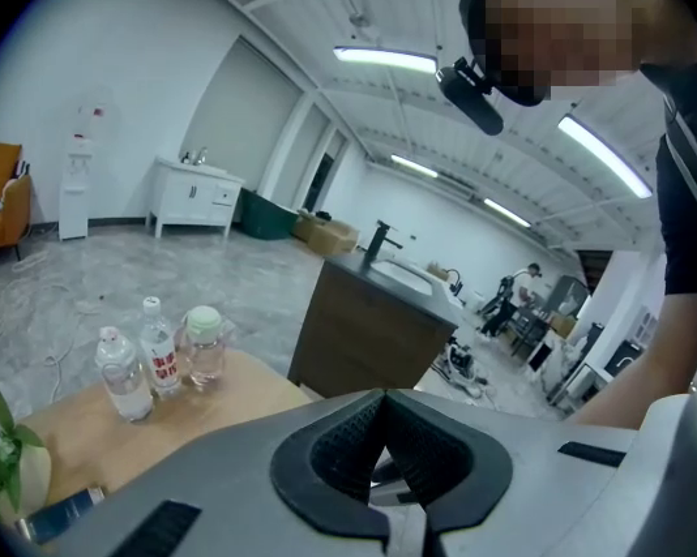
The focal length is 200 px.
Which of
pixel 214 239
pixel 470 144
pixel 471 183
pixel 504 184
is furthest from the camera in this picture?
pixel 471 183

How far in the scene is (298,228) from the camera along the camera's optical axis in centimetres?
398.3

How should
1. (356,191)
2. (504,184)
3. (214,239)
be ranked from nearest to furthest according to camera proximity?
(214,239) → (504,184) → (356,191)

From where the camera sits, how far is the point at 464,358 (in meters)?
1.72

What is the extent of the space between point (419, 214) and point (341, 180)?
2.20 meters

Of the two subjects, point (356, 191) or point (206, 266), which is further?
point (356, 191)

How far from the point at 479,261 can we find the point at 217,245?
5234 millimetres

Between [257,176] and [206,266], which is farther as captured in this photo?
[257,176]

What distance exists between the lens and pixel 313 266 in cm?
288.4

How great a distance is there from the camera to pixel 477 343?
2651mm

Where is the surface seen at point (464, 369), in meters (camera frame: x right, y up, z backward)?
(1.142, -0.918, -1.643)

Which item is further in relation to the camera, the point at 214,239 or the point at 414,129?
the point at 414,129

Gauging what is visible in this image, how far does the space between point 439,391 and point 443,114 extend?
3.33m

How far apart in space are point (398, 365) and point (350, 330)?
0.20m

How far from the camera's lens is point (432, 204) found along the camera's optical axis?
450.7cm

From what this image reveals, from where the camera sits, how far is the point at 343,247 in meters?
3.84

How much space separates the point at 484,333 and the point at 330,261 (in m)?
3.84

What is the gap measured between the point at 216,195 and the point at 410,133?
3619 millimetres

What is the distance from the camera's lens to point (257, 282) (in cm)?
185.6

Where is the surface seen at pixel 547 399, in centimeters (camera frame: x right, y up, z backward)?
(266.9, -164.8, -157.7)

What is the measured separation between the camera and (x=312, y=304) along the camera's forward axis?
68.7cm

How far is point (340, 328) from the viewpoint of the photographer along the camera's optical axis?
66.1cm

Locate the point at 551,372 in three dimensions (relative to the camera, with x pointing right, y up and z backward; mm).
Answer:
(2771, -1281, -1691)
